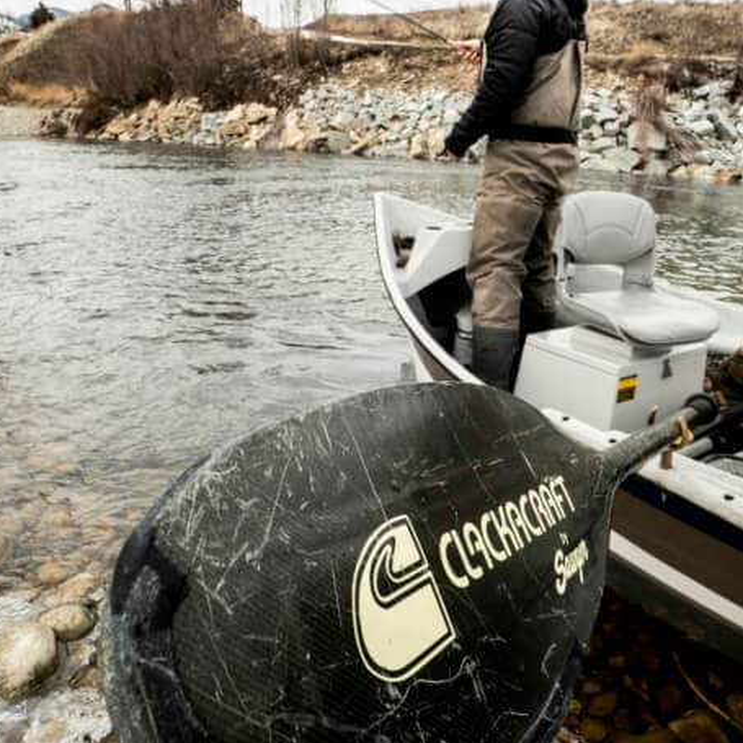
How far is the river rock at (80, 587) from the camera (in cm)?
291.3
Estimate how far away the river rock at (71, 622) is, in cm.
270.9
